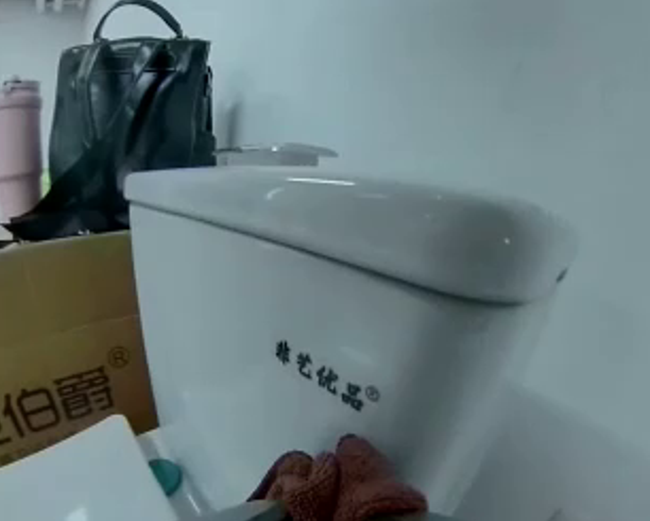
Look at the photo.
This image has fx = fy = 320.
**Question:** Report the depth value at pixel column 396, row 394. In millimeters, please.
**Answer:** 96 millimeters

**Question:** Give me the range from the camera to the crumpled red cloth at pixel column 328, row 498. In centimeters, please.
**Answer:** 8.2 centimeters

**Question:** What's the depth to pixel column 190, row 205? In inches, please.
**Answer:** 6.3 inches

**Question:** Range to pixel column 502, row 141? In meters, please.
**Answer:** 0.249 meters

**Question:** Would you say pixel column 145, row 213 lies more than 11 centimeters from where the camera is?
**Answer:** Yep

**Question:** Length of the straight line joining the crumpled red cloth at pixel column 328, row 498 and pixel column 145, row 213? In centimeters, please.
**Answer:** 24.0 centimeters

